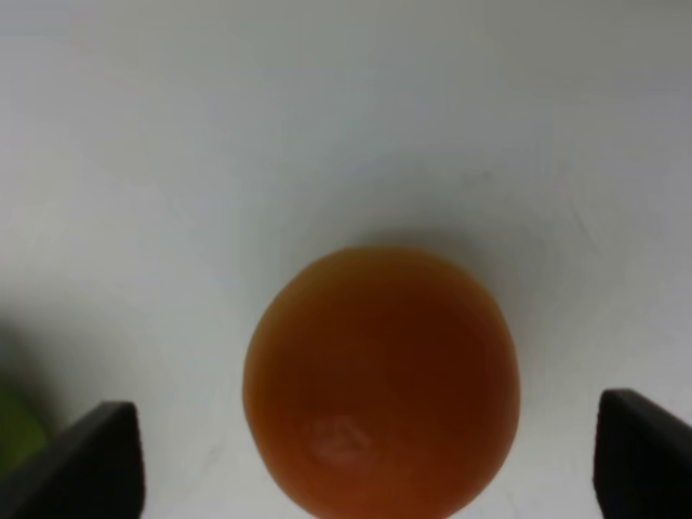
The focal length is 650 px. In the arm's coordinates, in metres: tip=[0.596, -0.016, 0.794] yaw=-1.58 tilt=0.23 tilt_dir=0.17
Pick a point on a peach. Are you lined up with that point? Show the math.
Peach: at (381, 378)
Going straight down, the gripper lands at: (370, 390)
Offset right in the picture ≈ 0.003 m
Offset up in the picture ≈ 0.002 m
Picture right, in the arm's axes = (cos(yaw), sin(yaw)) = (cos(-1.58), sin(-1.58)) = (-0.009, -1.000)
Picture up, in the arm's axes = (-sin(yaw), cos(yaw)) = (1.000, -0.009)
Move = offset right × picture right + offset up × picture up = 0.003 × (-0.009, -1.000) + 0.002 × (1.000, -0.009) = (0.002, -0.003) m
Goal = tip + move = (0.596, -0.016) + (0.002, -0.003) = (0.598, -0.019) m
Length of the move = √(0.002² + (-0.003)²) = 0.004 m
Lined up (within 0.02 m)? 0.004 < 0.02, so yes
